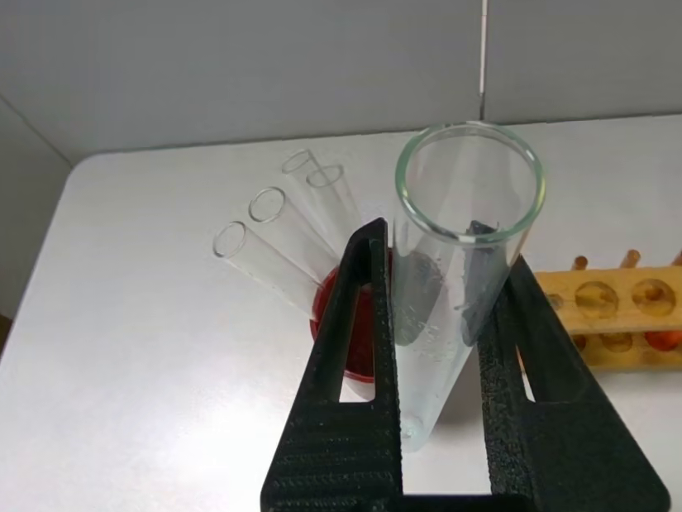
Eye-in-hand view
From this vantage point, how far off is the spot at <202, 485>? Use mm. The spot at <202, 485> sits about 368 millimeters away.
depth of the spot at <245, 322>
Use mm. Roughly 421 millimeters from the viewpoint.
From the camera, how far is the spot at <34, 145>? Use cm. 54.4 centimeters, roughly.
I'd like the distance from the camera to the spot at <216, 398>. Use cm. I'd say 39.6 centimeters.
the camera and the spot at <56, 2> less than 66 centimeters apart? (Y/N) Y
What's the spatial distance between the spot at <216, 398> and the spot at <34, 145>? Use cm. approx 33.2 centimeters
